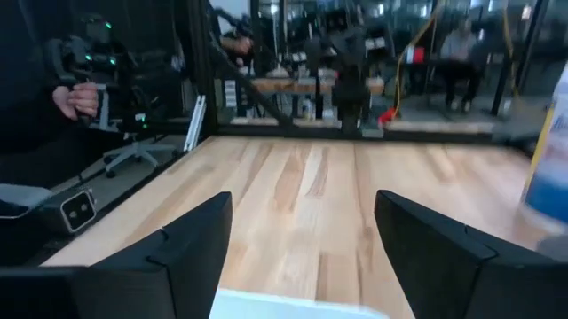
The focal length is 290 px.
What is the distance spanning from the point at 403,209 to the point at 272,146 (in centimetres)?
60.8

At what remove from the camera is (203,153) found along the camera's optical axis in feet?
2.143

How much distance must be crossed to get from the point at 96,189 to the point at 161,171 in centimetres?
212.5

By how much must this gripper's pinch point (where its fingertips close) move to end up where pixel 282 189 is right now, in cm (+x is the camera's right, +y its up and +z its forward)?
(-1.0, -3.5, 38.4)

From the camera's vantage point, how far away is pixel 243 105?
0.793m

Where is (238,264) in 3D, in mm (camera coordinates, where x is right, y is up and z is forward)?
(-50, -122, 328)

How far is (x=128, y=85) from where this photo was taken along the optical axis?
753 mm

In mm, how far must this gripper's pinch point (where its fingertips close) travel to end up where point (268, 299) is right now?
107

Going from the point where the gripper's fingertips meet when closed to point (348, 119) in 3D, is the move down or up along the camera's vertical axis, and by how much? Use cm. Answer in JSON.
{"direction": "up", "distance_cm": 11.2}

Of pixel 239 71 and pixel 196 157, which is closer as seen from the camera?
pixel 196 157

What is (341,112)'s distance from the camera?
70.1cm

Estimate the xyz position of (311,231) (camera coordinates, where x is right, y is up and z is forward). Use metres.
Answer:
(0.039, -0.098, 0.383)

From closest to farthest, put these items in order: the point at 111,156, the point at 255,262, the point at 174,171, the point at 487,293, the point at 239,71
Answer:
the point at 487,293, the point at 255,262, the point at 174,171, the point at 239,71, the point at 111,156

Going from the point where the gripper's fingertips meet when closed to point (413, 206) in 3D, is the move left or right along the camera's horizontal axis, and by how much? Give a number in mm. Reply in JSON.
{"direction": "right", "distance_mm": 30}

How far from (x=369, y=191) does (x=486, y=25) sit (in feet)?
15.289

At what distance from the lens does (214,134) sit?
2.535 ft

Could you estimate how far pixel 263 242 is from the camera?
0.364m

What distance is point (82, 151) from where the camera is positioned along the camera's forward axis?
2.505 m

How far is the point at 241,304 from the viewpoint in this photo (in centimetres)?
18.9

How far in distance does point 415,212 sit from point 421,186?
1.484ft

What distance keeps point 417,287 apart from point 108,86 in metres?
0.852

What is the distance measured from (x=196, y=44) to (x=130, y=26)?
8.427 feet

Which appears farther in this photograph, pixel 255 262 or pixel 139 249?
pixel 255 262

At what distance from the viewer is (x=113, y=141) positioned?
109.76 inches

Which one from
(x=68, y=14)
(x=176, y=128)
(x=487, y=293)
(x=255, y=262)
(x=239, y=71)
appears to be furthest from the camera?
(x=68, y=14)

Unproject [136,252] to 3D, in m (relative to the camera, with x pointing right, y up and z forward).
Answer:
(-0.032, -0.021, 0.063)
